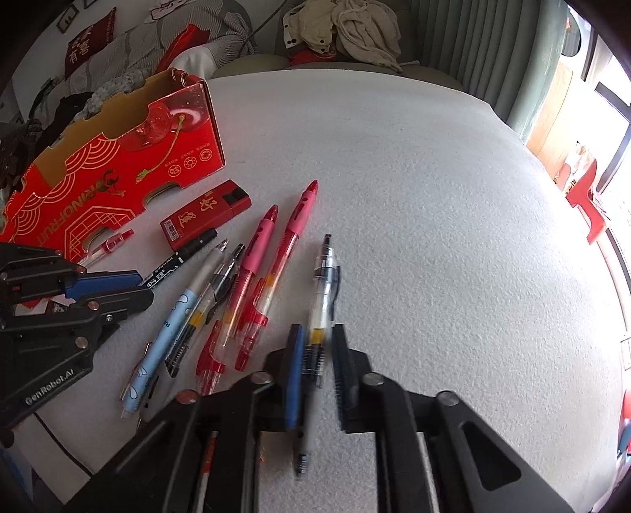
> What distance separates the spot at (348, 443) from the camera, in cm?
Its depth is about 10.0 cm.
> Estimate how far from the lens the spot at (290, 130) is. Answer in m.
Around 0.238 m.
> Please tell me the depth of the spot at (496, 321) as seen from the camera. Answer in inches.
5.2 in.
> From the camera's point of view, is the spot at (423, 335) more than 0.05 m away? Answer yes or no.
Yes
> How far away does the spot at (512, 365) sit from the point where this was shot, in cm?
11.5 cm.
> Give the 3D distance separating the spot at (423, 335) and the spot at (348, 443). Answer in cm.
My estimate is 7.4 cm.
